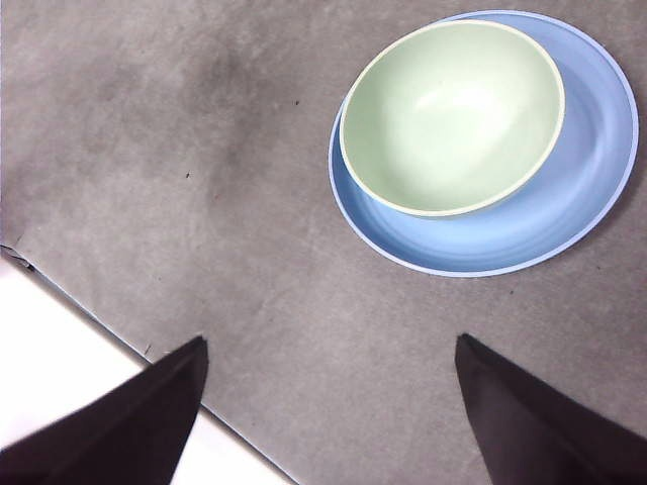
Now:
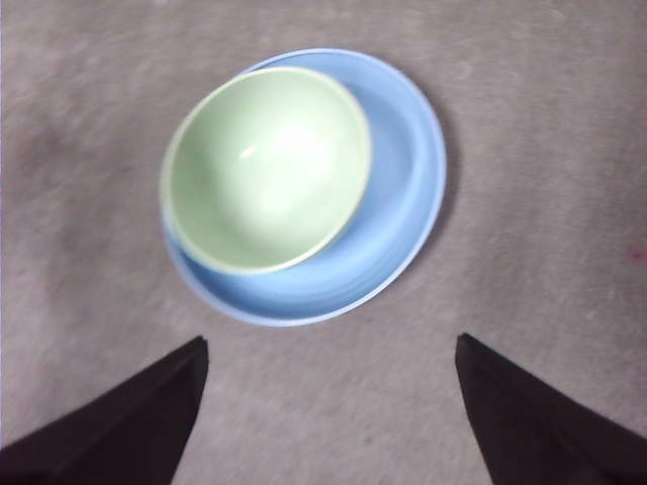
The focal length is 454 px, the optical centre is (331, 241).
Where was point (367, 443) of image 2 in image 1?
hidden
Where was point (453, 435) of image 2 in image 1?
hidden
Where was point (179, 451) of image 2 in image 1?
on the gripper
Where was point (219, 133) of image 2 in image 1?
[398, 80]
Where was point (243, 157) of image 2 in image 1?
[414, 105]
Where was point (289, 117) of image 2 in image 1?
[471, 75]
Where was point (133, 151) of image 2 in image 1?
[306, 86]
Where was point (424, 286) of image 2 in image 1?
[579, 269]
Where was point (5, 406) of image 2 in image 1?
[153, 287]
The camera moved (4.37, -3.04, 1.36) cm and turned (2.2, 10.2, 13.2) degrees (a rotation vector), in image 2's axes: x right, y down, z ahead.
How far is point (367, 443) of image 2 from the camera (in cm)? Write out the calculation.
Match in image 1: hidden, so can't triangulate
Estimated depth ≈ 28.2 cm
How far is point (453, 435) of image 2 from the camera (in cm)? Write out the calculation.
Match in image 1: hidden, so can't triangulate
Estimated depth ≈ 27.1 cm
